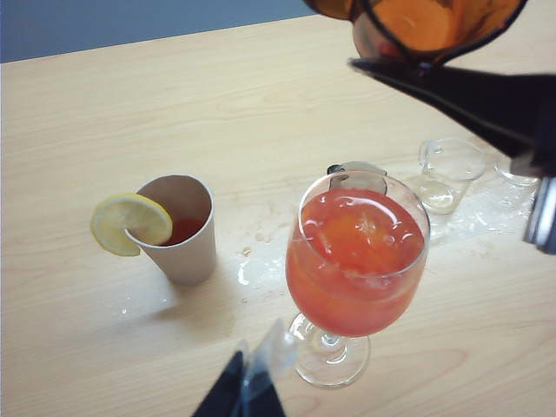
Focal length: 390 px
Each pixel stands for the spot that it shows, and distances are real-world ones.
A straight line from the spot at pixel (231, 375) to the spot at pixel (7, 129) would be 23 in long.
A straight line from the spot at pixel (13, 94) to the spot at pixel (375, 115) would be 20 in long.
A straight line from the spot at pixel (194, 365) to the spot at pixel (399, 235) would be 9 in long.
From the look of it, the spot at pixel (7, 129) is 20 in from the camera.
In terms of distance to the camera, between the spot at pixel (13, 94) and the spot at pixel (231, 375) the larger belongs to the spot at pixel (13, 94).
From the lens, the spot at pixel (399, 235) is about 8 in away.
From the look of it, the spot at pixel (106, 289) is 15 in from the camera.
